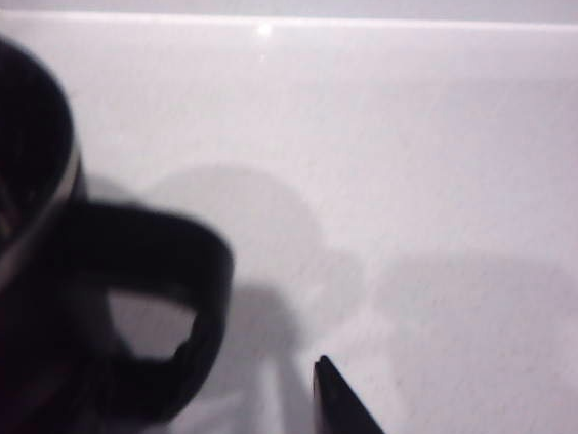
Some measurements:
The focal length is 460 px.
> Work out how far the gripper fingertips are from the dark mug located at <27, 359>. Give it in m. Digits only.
0.035
